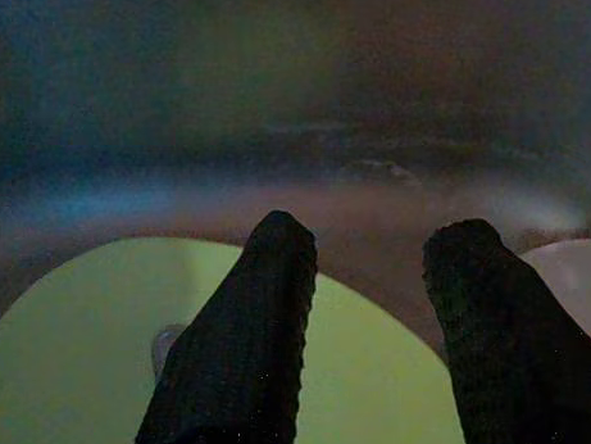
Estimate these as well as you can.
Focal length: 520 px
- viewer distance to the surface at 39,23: 233 mm
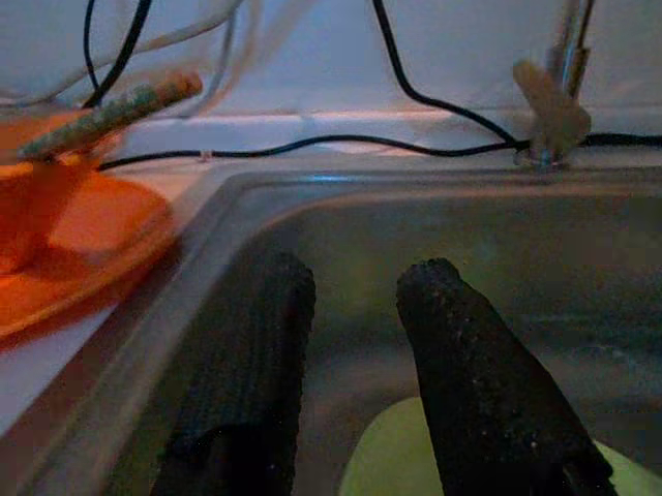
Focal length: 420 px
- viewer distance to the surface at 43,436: 126 mm
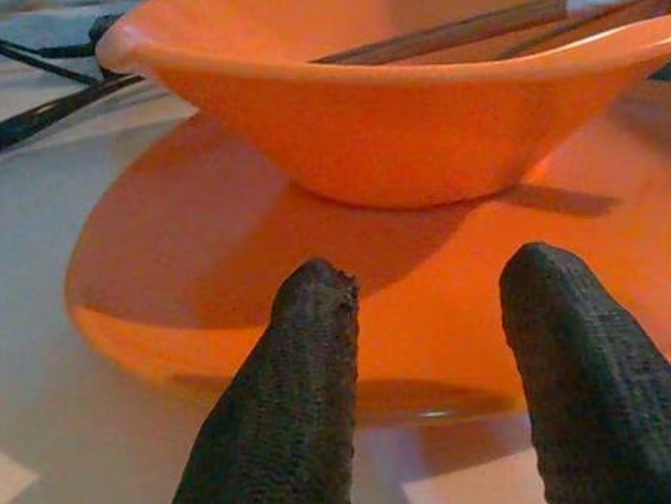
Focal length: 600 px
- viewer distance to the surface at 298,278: 92 mm
